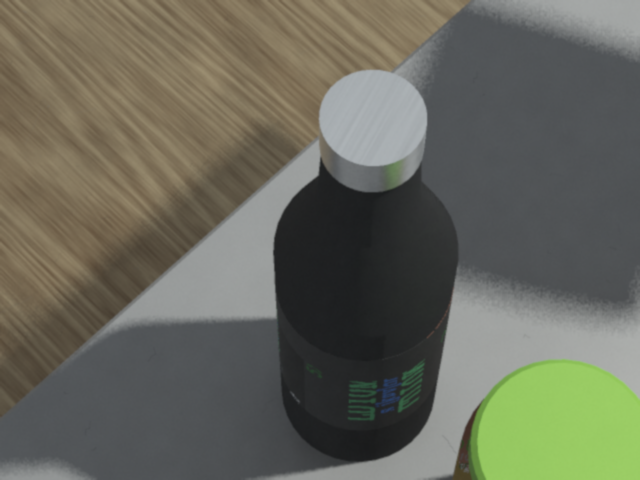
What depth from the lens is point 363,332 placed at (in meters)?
0.591

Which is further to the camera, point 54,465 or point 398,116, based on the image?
point 54,465

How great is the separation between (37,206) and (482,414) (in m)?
0.885

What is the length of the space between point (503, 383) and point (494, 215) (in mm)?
172

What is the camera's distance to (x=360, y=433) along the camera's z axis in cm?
68.6

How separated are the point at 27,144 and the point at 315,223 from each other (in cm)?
91.6

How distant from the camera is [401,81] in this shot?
1.718ft

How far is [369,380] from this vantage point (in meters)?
0.632

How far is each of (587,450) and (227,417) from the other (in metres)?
0.182

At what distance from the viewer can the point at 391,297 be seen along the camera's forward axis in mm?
581

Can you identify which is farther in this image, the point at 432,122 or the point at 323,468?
the point at 432,122

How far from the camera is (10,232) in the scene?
4.674ft

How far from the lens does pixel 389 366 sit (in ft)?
2.041

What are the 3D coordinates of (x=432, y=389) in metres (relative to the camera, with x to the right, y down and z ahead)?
(0.041, 0.055, 0.689)

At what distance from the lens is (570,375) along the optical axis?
0.599 metres

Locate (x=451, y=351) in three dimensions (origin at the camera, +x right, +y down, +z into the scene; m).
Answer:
(0.052, 0.044, 0.737)

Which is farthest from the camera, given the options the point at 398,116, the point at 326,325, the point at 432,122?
the point at 432,122

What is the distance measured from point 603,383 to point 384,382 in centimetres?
7.8

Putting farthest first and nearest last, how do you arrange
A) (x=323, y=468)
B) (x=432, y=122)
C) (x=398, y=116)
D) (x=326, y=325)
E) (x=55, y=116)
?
(x=55, y=116) > (x=432, y=122) > (x=323, y=468) > (x=326, y=325) > (x=398, y=116)

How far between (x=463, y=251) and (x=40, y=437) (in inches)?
7.21

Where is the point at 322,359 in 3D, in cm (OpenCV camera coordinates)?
(0.1, 4.0, 62.2)

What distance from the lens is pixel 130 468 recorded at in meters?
0.718
